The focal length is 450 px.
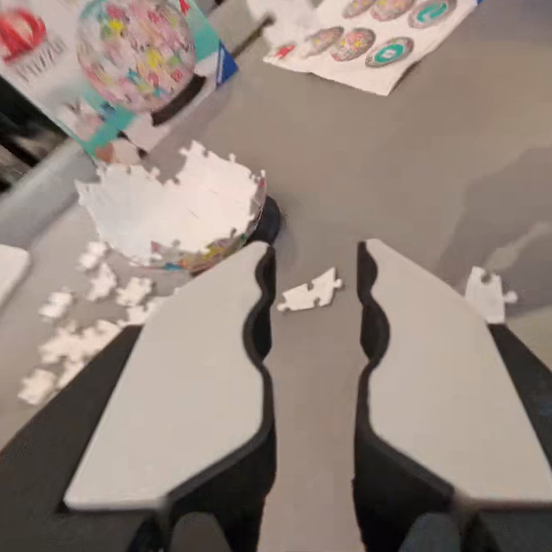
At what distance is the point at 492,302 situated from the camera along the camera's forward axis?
23.2 cm

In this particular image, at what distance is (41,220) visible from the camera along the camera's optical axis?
0.584m

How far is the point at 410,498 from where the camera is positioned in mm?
67

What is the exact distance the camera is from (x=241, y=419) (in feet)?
0.243

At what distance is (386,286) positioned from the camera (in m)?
0.103

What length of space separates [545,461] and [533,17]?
39.0 centimetres

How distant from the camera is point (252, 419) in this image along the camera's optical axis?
74mm

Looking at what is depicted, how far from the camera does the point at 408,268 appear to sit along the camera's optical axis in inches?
4.29

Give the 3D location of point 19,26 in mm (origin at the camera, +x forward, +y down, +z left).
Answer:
(431, -220, 223)

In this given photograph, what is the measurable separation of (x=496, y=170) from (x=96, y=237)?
15.38 inches

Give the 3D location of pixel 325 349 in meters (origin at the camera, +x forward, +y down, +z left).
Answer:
(0.274, 0.045, -0.032)

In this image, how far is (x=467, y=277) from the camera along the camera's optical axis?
0.819 feet

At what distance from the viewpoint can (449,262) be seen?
0.856 feet

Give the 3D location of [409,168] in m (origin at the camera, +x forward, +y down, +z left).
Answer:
(0.318, -0.076, -0.098)
